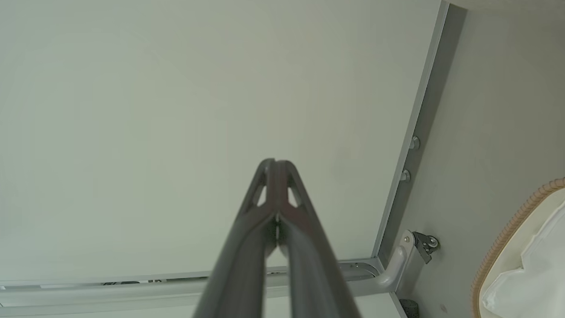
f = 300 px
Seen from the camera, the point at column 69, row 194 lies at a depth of 69.7cm.
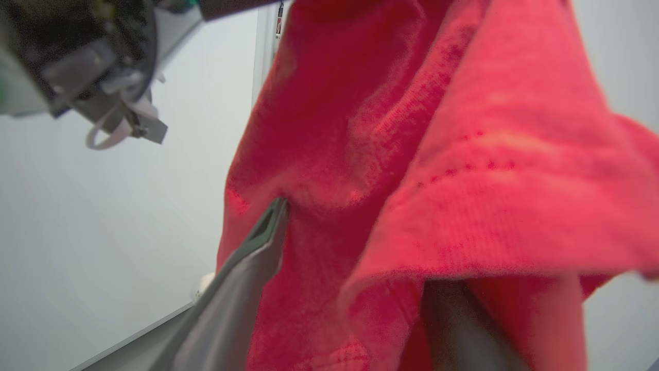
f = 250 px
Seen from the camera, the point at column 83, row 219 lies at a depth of 41.5cm.
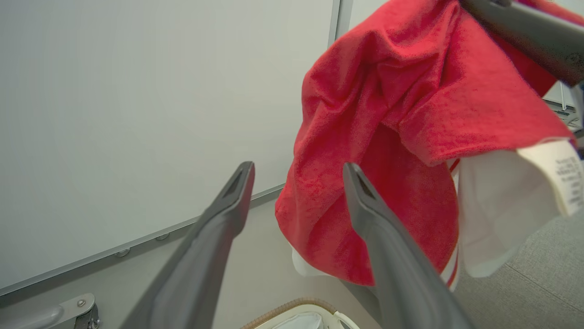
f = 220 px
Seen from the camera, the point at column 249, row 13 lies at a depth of 50.9cm.
